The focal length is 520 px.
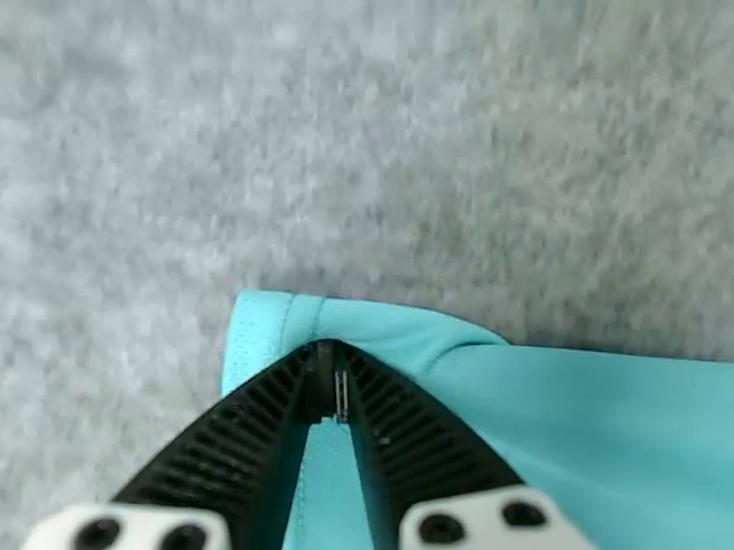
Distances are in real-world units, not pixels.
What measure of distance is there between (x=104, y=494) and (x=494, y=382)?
3.87 inches

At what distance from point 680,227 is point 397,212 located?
59mm

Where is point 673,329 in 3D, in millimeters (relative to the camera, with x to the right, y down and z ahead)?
(70, 13, 115)

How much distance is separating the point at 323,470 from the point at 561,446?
0.182ft

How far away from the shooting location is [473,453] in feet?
0.296

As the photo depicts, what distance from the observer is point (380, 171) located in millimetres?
108

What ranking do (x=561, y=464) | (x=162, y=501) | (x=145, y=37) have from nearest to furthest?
1. (x=162, y=501)
2. (x=145, y=37)
3. (x=561, y=464)

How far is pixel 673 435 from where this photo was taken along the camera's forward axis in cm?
12.0

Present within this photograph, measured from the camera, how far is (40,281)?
0.115 m

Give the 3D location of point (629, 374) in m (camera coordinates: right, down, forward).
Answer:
(0.061, 0.023, 0.117)

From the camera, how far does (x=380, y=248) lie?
0.112 meters

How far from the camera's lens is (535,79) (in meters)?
0.104

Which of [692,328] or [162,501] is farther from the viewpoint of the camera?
[692,328]

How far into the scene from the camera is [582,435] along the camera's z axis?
12.0 cm

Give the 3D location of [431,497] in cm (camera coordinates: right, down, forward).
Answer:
(1.2, 3.6, 8.2)

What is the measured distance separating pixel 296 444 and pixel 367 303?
0.108ft

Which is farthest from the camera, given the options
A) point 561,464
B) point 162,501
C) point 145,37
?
point 561,464

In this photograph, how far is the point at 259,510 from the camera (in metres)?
0.080

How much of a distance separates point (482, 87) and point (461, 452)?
0.228 ft

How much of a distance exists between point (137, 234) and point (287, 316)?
1.44 inches

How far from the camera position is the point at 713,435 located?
12.0cm

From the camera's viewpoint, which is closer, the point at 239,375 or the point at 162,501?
the point at 162,501

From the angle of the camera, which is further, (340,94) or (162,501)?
(340,94)
